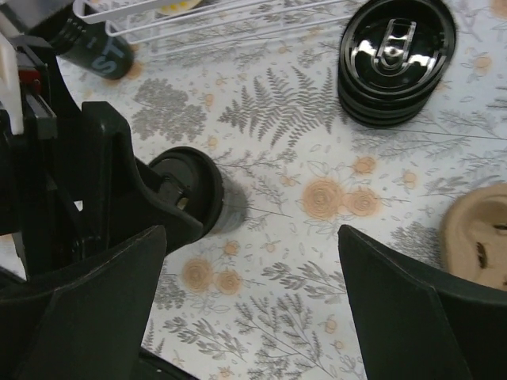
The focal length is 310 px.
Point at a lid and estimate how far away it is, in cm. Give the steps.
Location: (398, 43)
Opposite edges: (339, 62), (448, 62)
Apparent span = 448 - 339 = 109 px
Real span ≈ 8.5 cm
Distance from the camera = focal length · real span / apparent span = 310 · 8.5 / 109 = 24.2 cm
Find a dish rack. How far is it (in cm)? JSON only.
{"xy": [230, 24], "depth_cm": 40.8}
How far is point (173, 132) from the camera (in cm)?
41.4
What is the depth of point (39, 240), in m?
0.137
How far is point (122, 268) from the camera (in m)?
0.101
